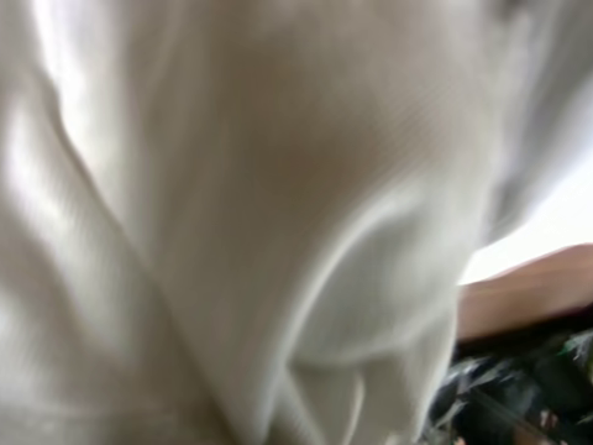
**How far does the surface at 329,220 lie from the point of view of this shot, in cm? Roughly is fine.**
About 11cm

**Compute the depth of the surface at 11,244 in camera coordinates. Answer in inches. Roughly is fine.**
About 4in

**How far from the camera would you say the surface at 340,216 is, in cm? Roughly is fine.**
About 11cm

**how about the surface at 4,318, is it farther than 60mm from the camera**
Yes

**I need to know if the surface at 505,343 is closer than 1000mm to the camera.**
Yes

